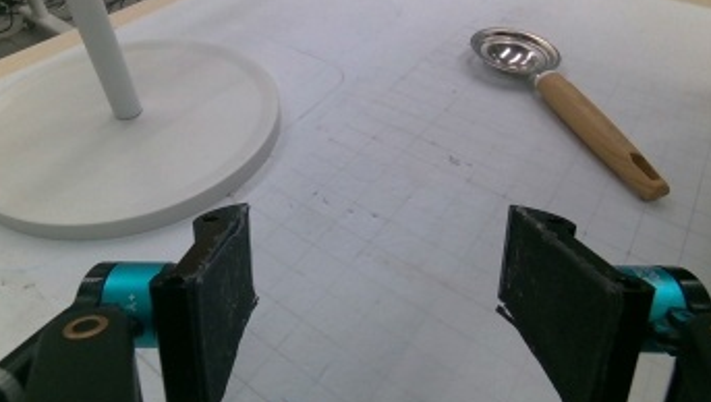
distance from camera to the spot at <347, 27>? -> 42.5 cm
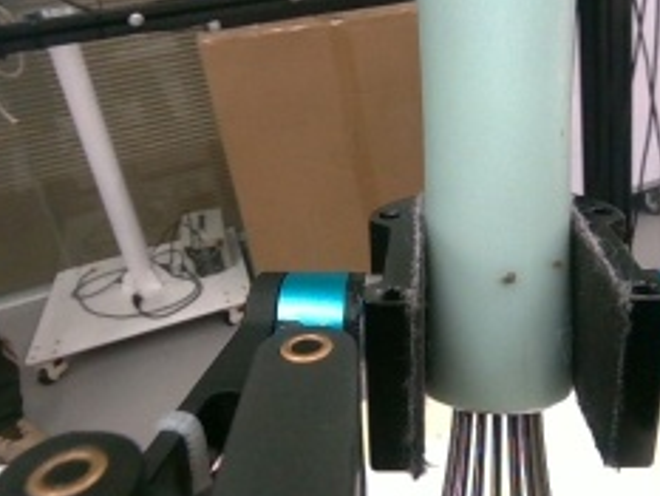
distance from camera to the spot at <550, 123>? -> 8.4 cm
